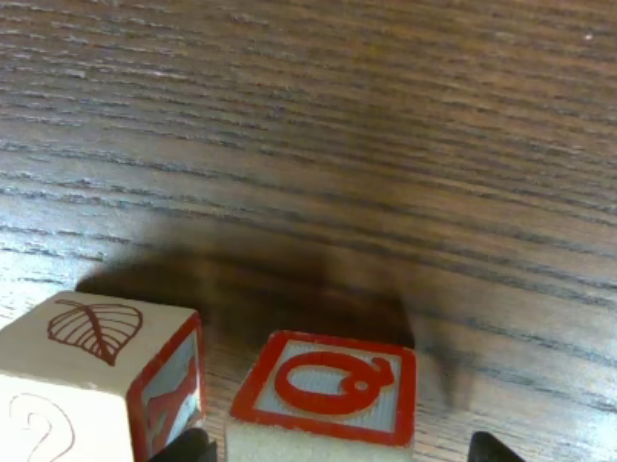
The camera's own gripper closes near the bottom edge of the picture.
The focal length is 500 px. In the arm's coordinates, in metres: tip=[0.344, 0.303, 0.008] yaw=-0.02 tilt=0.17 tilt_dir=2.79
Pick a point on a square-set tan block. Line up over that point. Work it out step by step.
Square-set tan block: pixel (83, 381)
Going straight down, the gripper lands at: (335, 457)
Offset right in the image: about -0.039 m
Offset up in the image: about 0.021 m
Image right, in the arm's axes = (cos(yaw), sin(yaw)) = (cos(-0.02), sin(-0.02)) = (1.000, -0.020)
Image up, in the arm's axes = (-sin(yaw), cos(yaw)) = (0.020, 1.000)
Move = offset right * image right + offset up * image up = -0.039 * (1.000, -0.020) + 0.021 * (0.020, 1.000) = (-0.039, 0.022) m
Target = tip + move = (0.344, 0.303) + (-0.039, 0.022) = (0.305, 0.325) m
Length of the move = sqrt((-0.039)^2 + 0.022^2) = 0.045 m
Lined up before moving (within 0.02 m)? 0.045 >= 0.02, so no
